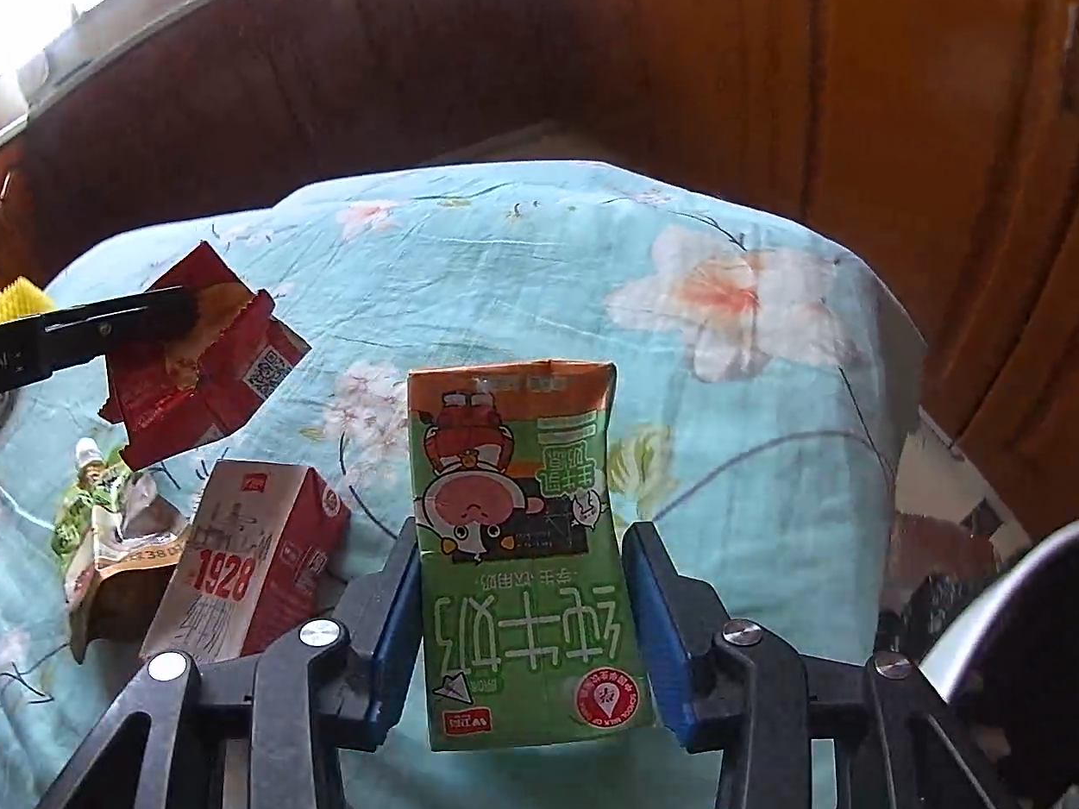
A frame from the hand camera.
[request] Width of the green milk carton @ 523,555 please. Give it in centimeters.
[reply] 3.9
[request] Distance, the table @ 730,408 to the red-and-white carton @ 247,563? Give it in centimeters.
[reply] 16.1
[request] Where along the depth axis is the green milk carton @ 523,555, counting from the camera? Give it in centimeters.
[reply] 10.2
